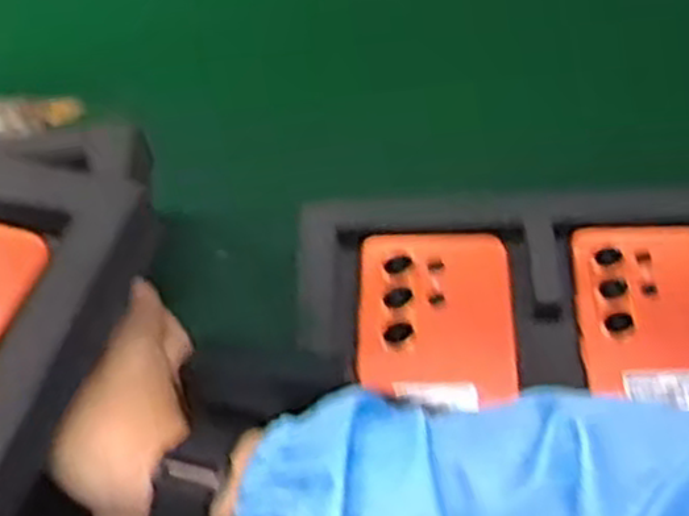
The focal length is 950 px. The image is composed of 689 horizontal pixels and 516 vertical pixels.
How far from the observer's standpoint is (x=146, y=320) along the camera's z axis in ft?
1.486

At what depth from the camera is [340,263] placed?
50.6cm

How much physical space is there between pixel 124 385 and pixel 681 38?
73.4 cm

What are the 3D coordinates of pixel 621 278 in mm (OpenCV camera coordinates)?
(148, 12, 498)

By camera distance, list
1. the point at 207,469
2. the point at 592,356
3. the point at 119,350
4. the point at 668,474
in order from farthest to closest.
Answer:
the point at 592,356 → the point at 119,350 → the point at 207,469 → the point at 668,474

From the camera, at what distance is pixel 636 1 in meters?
0.965

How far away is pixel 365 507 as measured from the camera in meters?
0.345

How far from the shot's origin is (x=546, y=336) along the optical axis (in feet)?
1.600

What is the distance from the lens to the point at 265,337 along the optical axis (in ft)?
1.838

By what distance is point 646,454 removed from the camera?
324 millimetres

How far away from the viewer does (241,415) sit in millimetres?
382

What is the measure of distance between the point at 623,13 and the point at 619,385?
24.82 inches

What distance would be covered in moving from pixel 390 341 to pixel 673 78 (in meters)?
0.609

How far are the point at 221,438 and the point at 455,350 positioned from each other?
0.504 feet

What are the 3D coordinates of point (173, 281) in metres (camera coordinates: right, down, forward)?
(-0.096, 0.012, 0.574)

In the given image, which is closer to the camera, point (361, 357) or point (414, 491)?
point (414, 491)

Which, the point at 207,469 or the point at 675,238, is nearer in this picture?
the point at 207,469

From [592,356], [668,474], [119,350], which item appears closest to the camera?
[668,474]

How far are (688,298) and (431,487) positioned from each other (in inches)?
8.58

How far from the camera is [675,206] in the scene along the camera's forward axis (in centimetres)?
50.9

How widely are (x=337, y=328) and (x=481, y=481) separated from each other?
0.165 meters

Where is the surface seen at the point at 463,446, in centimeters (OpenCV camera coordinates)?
(4.3, 6.8, 34.7)

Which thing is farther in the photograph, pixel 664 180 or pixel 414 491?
pixel 664 180
